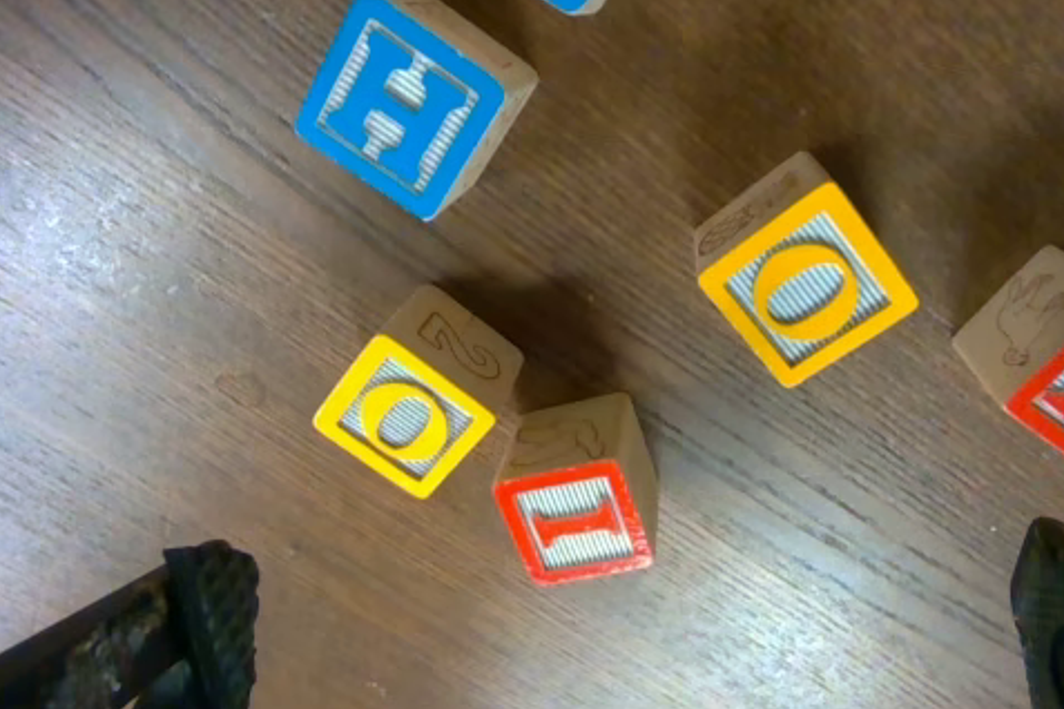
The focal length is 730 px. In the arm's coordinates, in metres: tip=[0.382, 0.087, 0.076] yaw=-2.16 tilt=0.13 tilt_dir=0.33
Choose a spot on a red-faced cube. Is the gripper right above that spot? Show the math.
Red-faced cube: at (578, 484)
Going straight down, the gripper lands at: (645, 335)
Offset right in the image ≈ -0.012 m
Offset up in the image ≈ -0.023 m
Image right, in the arm's axes = (cos(yaw), sin(yaw)) = (cos(-2.16), sin(-2.16)) = (-0.556, -0.831)
Image up, in the arm's axes = (-sin(yaw), cos(yaw)) = (0.831, -0.556)
Move = offset right × image right + offset up × image up = -0.012 × (-0.556, -0.831) + (-0.023) × (0.831, -0.556) = (-0.012, 0.023) m
Goal = tip + move = (0.382, 0.087) + (-0.012, 0.023) = (0.370, 0.110) m
Length of the move = √((-0.012)² + 0.023²) = 0.026 m
Lined up (within 0.02 m)? 0.026 ≥ 0.02, so no
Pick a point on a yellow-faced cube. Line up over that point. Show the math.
Yellow-faced cube: at (801, 279)
Going straight down, the gripper lands at: (645, 335)
Offset right in the image ≈ 0.030 m
Offset up in the image ≈ 0.026 m
Image right, in the arm's axes = (cos(yaw), sin(yaw)) = (cos(-2.16), sin(-2.16)) = (-0.556, -0.831)
Image up, in the arm's axes = (-sin(yaw), cos(yaw)) = (0.831, -0.556)
Move = offset right × image right + offset up × image up = 0.030 × (-0.556, -0.831) + 0.026 × (0.831, -0.556) = (0.005, -0.039) m
Goal = tip + move = (0.382, 0.087) + (0.005, -0.039) = (0.387, 0.048) m
Length of the move = √(0.005² + (-0.039)²) = 0.039 m
Already lined up (within 0.02 m)? 0.039 ≥ 0.02, so no
